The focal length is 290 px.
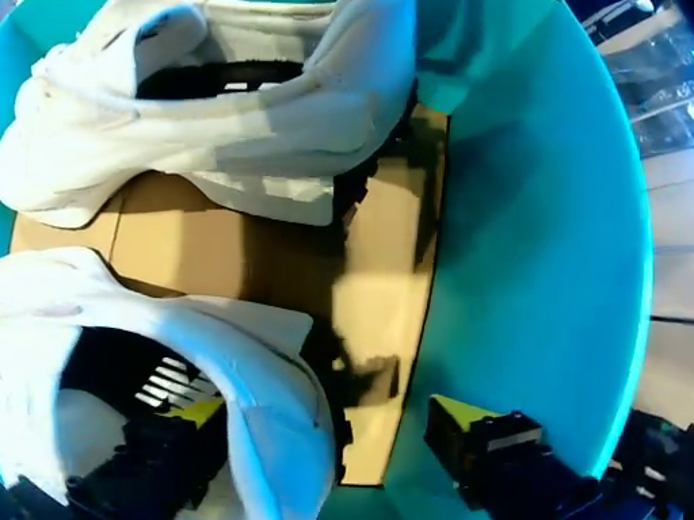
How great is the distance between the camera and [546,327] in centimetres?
8.0

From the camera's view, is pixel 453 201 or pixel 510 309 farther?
pixel 453 201

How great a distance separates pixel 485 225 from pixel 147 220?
0.195 m

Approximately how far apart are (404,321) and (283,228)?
9.2 centimetres

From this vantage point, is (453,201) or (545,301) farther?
(453,201)

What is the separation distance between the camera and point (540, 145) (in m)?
0.096

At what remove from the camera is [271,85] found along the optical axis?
0.125m

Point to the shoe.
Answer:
(266, 436)

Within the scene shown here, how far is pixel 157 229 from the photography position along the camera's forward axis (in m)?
0.148

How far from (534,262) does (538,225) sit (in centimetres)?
1.5

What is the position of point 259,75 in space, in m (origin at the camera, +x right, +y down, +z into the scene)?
(-0.044, -0.099, 0.123)

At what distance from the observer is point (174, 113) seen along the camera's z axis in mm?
70

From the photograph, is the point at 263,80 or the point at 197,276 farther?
the point at 197,276

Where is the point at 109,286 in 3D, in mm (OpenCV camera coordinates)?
(-148, 12, 133)

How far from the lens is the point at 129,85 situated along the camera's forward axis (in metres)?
0.058

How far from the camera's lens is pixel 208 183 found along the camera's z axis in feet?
0.453

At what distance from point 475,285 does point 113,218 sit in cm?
22.2

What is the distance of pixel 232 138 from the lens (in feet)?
0.282
